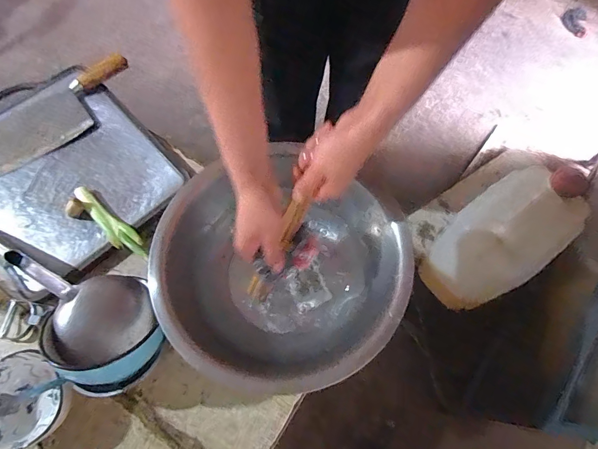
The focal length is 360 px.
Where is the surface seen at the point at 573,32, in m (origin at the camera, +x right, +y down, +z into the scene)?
(1.078, -0.756, 1.446)

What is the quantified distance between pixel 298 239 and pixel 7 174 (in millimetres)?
511

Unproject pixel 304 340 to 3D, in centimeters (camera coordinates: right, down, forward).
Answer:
(0.7, 15.9, 49.8)

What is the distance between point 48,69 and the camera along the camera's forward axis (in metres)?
1.365

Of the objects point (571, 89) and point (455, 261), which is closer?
point (455, 261)

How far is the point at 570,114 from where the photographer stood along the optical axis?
1473mm

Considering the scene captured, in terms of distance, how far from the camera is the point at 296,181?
1.403ft

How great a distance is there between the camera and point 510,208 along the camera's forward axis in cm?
73.8

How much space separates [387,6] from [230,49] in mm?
242

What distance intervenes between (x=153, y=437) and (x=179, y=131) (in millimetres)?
1014

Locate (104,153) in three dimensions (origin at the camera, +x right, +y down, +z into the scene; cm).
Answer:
(-33.8, -12.3, 62.3)

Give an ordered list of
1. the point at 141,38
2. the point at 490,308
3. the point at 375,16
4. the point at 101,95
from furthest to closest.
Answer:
the point at 141,38 → the point at 490,308 → the point at 101,95 → the point at 375,16

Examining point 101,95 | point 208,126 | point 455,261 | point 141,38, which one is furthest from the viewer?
point 141,38

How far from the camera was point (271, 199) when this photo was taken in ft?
1.413

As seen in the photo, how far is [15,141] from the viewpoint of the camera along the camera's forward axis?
61.3 centimetres

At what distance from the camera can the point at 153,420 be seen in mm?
471

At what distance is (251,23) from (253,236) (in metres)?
0.228

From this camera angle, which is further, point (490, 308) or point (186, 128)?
point (186, 128)

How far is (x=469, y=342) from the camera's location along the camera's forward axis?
0.957 metres

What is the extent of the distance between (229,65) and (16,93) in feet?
1.770

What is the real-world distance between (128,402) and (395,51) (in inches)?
20.85

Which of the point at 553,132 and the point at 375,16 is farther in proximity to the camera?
the point at 553,132

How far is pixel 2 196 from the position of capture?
1.895 feet
